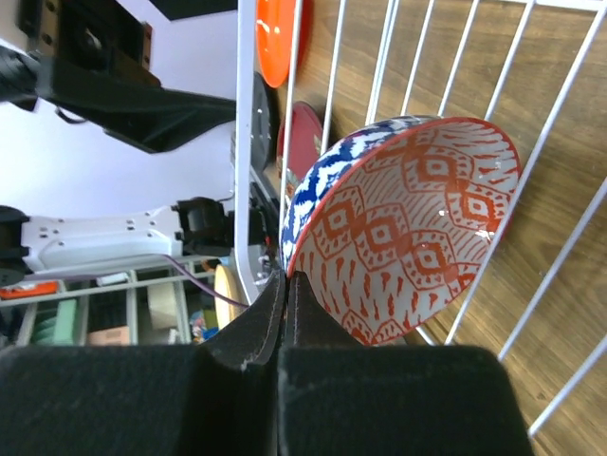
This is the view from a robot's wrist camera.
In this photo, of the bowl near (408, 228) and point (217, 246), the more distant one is point (217, 246).
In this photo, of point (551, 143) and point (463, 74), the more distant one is point (463, 74).
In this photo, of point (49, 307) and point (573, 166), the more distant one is point (49, 307).
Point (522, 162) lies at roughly 19 cm from the camera.
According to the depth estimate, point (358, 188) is 17 cm from the camera.
